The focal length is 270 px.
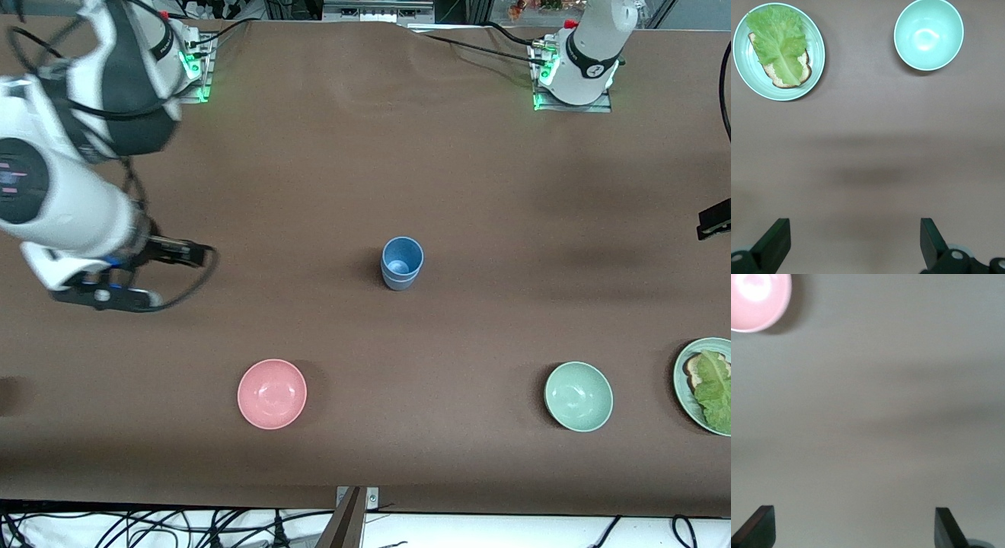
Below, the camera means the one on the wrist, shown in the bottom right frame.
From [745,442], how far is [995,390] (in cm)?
46.1

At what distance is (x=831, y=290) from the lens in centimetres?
42.9

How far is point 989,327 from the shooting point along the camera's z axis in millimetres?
452

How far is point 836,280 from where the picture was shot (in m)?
0.425

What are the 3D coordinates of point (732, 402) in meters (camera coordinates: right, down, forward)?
(-0.233, -0.015, 0.474)

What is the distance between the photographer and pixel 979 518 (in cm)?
56.1

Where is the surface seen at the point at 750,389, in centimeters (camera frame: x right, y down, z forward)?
(-19.9, -3.6, 46.9)

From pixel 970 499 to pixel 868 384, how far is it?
31.7 cm

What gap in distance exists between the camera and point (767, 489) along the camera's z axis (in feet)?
1.717

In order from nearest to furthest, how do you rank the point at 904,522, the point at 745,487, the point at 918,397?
the point at 918,397 < the point at 745,487 < the point at 904,522

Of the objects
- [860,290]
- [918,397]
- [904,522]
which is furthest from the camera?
[904,522]

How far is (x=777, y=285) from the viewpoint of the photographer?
0.408m

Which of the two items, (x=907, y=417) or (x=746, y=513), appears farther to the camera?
(x=746, y=513)

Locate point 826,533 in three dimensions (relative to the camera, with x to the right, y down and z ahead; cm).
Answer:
(-8.6, 25.3, 55.7)

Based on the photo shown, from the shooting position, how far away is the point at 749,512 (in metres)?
0.537

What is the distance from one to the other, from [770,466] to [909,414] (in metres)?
0.276

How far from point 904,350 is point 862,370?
0.079m

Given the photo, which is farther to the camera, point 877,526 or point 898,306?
point 877,526

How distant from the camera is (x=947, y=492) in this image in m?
0.539

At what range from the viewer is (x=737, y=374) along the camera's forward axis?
461 millimetres

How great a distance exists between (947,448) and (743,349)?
1.309 feet

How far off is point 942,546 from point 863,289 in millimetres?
399
